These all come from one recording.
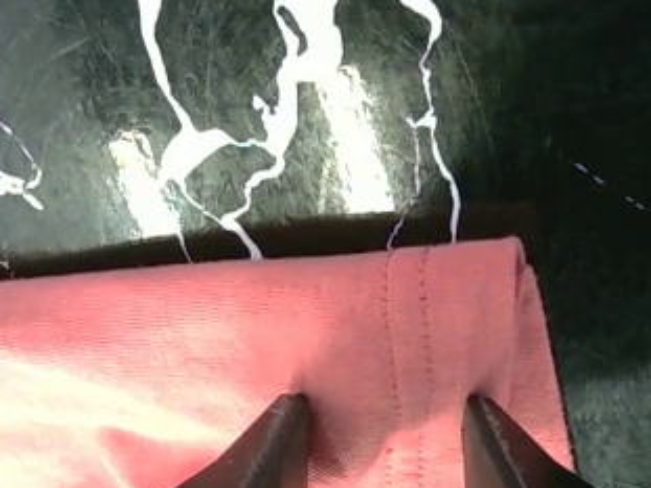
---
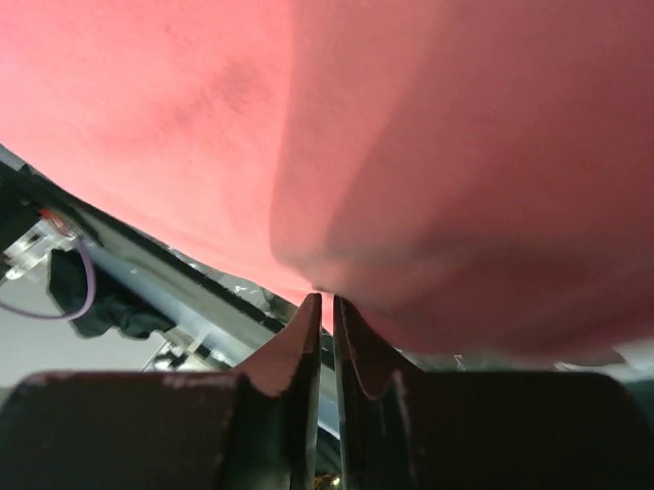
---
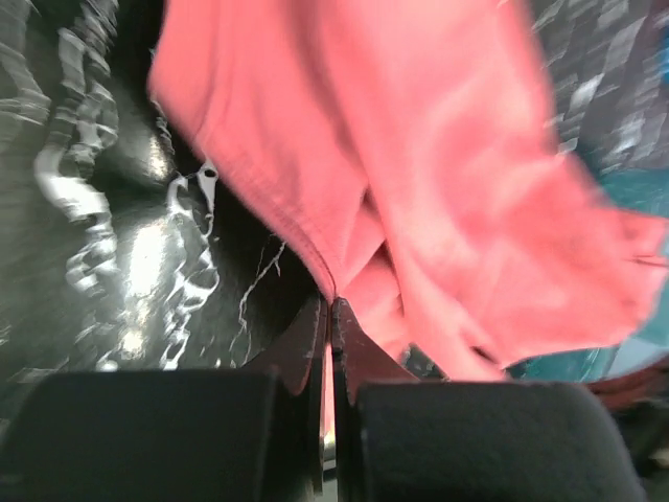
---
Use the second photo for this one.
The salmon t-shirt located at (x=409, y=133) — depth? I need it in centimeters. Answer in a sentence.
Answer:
The salmon t-shirt located at (x=409, y=133) sits 8.4cm from the camera.
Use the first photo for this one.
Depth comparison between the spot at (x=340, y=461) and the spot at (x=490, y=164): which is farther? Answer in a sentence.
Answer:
Comparing how far the spot at (x=340, y=461) and the spot at (x=490, y=164) are from the camera, the farther is the spot at (x=340, y=461).
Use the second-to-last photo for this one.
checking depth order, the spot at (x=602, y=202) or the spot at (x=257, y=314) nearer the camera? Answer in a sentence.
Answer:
Between the spot at (x=602, y=202) and the spot at (x=257, y=314), the one more in the foreground is the spot at (x=602, y=202).
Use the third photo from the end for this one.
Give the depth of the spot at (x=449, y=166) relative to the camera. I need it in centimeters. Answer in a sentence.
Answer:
From where the picture was taken, the spot at (x=449, y=166) is about 13.3cm away.
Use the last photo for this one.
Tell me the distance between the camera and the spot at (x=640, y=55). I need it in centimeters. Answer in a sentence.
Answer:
The depth at the spot at (x=640, y=55) is 43.8cm.
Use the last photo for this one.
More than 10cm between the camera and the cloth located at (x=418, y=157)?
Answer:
Yes.
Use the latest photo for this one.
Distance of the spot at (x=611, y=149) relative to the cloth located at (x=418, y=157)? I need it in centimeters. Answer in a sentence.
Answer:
The distance separating the cloth located at (x=418, y=157) and the spot at (x=611, y=149) is roughly 34.8cm.
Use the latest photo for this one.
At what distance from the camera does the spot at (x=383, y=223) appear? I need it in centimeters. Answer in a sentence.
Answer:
The spot at (x=383, y=223) is at a depth of 23.8cm.
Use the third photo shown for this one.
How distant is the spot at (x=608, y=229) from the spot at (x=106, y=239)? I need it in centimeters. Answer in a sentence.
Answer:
Measured in 3D, the distance from the spot at (x=106, y=239) to the spot at (x=608, y=229) is 39.4cm.
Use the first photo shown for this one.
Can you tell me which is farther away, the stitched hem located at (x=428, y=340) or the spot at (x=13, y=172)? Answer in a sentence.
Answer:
Seen from the camera, of the stitched hem located at (x=428, y=340) and the spot at (x=13, y=172) the further one is the spot at (x=13, y=172).
